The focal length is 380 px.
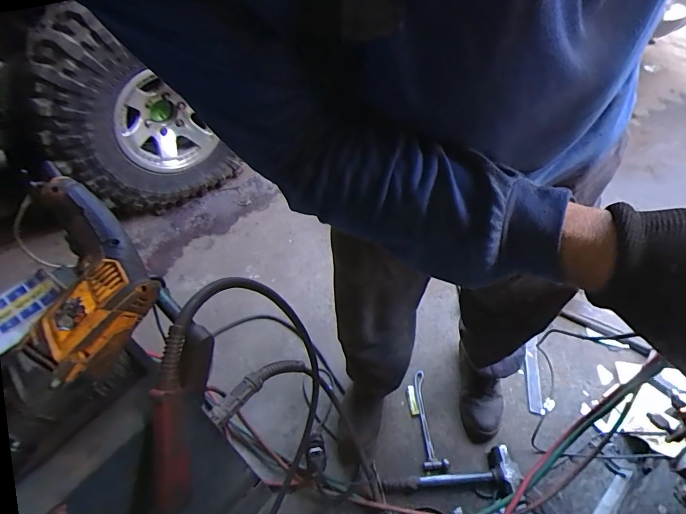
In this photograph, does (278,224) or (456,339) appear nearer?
(456,339)

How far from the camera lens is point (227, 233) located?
5.508ft

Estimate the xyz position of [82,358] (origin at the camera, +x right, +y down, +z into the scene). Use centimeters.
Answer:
(-28.3, 11.0, 41.5)

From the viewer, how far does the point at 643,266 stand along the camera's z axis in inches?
8.07

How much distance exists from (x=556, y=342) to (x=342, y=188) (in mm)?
1239

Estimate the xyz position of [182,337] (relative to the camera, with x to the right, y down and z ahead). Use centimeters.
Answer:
(-18.9, 9.5, 44.9)

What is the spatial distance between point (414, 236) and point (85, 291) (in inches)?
15.01

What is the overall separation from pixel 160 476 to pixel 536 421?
3.397 ft

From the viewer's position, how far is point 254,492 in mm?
741

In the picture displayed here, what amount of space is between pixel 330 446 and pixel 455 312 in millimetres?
641

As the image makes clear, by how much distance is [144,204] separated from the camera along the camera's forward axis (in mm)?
1670

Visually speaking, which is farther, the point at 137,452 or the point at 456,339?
the point at 456,339

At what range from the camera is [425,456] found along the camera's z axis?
3.302 feet

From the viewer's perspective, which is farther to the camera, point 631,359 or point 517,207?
point 631,359

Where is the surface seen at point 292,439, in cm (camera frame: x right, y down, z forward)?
(-13.6, 49.0, 102.3)

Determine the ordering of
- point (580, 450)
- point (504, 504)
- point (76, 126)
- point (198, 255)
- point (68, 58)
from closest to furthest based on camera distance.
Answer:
point (504, 504) → point (580, 450) → point (68, 58) → point (76, 126) → point (198, 255)

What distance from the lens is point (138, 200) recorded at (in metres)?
1.65

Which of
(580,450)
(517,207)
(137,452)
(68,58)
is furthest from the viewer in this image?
(68,58)

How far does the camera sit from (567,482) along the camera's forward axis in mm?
976

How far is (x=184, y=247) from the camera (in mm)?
1639

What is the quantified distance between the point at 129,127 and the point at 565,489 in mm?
1824

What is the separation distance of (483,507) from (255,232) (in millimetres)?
1259

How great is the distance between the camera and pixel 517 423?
3.572 feet
